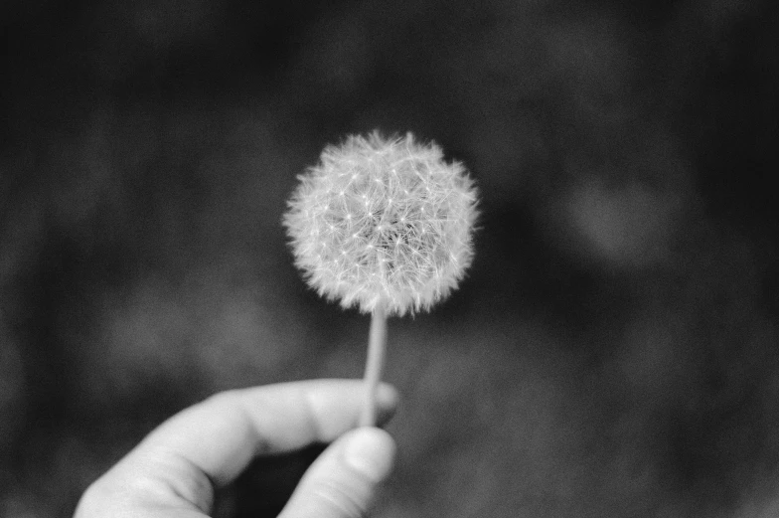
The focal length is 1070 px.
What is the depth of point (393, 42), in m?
0.348
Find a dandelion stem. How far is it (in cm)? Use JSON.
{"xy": [374, 364], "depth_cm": 27.7}
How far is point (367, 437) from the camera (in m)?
0.290
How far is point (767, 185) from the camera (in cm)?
34.4
